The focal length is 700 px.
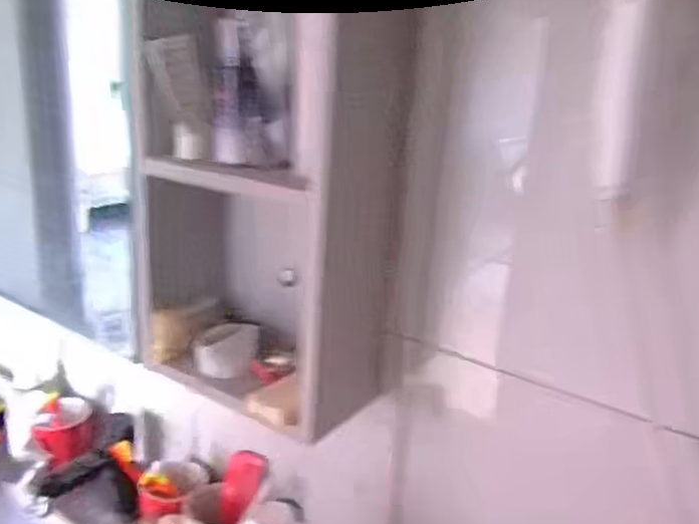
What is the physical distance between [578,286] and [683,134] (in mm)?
152

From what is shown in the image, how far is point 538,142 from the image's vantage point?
59.7cm

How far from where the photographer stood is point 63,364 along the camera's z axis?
3.516 ft

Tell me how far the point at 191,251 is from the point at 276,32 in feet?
0.799

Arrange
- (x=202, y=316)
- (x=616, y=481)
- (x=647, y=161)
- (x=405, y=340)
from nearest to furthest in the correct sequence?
(x=647, y=161)
(x=616, y=481)
(x=405, y=340)
(x=202, y=316)

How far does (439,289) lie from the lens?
2.164 ft

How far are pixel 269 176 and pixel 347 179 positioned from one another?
10.5 cm

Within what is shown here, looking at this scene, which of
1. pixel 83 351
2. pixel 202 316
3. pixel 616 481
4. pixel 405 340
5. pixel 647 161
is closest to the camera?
pixel 647 161

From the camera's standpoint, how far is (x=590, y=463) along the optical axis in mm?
604

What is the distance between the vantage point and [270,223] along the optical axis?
0.675 metres

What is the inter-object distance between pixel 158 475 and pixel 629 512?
1.723 ft

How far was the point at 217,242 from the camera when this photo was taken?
0.754 metres

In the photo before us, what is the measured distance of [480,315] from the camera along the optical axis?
0.651 m

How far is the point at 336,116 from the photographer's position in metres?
0.542

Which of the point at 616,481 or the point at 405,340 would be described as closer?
the point at 616,481

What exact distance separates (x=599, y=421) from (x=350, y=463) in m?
0.323

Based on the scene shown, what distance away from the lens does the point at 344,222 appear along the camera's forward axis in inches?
23.03

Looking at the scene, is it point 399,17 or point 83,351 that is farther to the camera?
point 83,351

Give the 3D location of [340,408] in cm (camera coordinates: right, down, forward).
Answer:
(-0.8, 13.4, 63.7)

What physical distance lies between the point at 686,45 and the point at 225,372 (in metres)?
0.491

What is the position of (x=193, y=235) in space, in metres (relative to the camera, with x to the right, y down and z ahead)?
(-0.165, -0.028, 0.731)

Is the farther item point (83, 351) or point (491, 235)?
point (83, 351)

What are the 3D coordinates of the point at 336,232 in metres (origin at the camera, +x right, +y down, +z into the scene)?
(-0.011, -0.025, 0.580)
